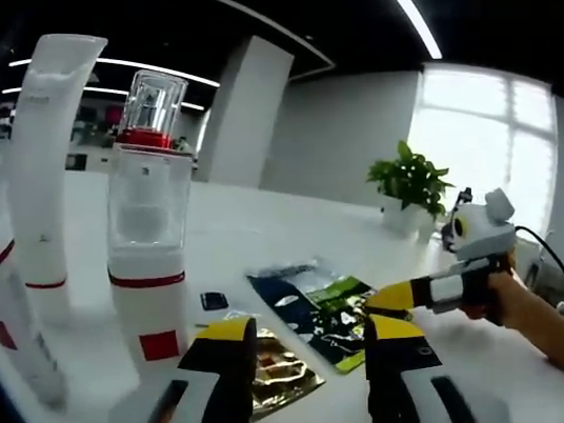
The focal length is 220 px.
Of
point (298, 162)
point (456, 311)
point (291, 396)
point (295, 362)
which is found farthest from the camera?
point (298, 162)

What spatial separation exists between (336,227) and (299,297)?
0.42 metres

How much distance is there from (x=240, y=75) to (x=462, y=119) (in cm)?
259.2

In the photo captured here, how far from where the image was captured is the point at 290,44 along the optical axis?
253.4cm

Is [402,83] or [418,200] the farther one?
[402,83]

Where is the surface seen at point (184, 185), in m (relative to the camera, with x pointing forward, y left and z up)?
(0.070, 0.033, 0.009)

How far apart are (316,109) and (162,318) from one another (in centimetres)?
353.6

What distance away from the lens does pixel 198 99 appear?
452.0cm

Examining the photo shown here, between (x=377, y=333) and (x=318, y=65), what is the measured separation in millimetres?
3787

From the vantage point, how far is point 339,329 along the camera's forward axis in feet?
0.56

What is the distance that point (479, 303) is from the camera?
142 mm

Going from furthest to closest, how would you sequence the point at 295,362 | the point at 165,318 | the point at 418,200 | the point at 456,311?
1. the point at 418,200
2. the point at 456,311
3. the point at 295,362
4. the point at 165,318

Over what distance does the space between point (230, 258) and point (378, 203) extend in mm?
2395

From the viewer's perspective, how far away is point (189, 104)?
4.48 meters

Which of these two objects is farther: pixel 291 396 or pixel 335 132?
pixel 335 132

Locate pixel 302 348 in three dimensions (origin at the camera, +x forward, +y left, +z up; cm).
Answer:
(14.5, -1.3, -10.3)

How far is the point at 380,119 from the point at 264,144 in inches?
59.79

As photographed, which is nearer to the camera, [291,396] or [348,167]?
[291,396]

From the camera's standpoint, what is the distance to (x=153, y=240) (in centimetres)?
6.2

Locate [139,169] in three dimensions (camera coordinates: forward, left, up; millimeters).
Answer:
(58, 44, 13)

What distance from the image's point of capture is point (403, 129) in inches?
84.68

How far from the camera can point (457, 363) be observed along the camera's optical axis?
0.390 ft

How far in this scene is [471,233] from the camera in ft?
0.55
